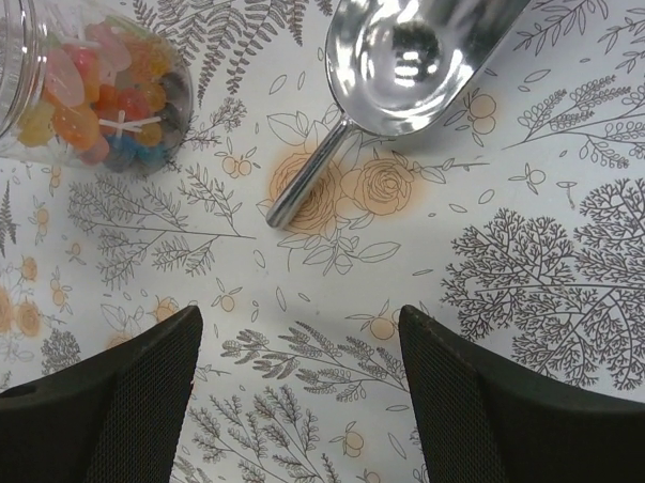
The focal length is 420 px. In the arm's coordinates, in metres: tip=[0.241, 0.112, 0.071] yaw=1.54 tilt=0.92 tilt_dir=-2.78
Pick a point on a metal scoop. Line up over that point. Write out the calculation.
Metal scoop: at (401, 56)
Going straight down, the gripper lands at: (357, 295)
Gap right in the image ≈ 0.028 m
Gap up in the image ≈ 0.098 m
Image right, in the arm's axes = (cos(yaw), sin(yaw)) = (cos(1.54), sin(1.54)) = (0.031, 1.000)
Image up, in the arm's axes = (-sin(yaw), cos(yaw)) = (-1.000, 0.031)
Move = gap right × image right + gap up × image up = 0.028 × (0.031, 1.000) + 0.098 × (-1.000, 0.031) = (-0.097, 0.031) m
Target = tip + move = (0.241, 0.112) + (-0.097, 0.031) = (0.144, 0.143) m
Length of the move = √((-0.097)² + 0.031²) = 0.102 m
Lined up before the move (within 0.02 m)? 0.102 ≥ 0.02, so no
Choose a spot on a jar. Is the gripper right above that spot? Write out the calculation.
Jar: at (71, 86)
Going straight down, the gripper lands at: (357, 295)
Gap right in the image ≈ -0.105 m
Gap up in the image ≈ 0.093 m
Image right, in the arm's axes = (cos(yaw), sin(yaw)) = (cos(1.54), sin(1.54)) = (0.031, 1.000)
Image up, in the arm's axes = (-sin(yaw), cos(yaw)) = (-1.000, 0.031)
Move = gap right × image right + gap up × image up = -0.105 × (0.031, 1.000) + 0.093 × (-1.000, 0.031) = (-0.096, -0.102) m
Target = tip + move = (0.241, 0.112) + (-0.096, -0.102) = (0.145, 0.010) m
Length of the move = √((-0.096)² + (-0.102)²) = 0.140 m
Lined up (within 0.02 m)? 0.140 ≥ 0.02, so no
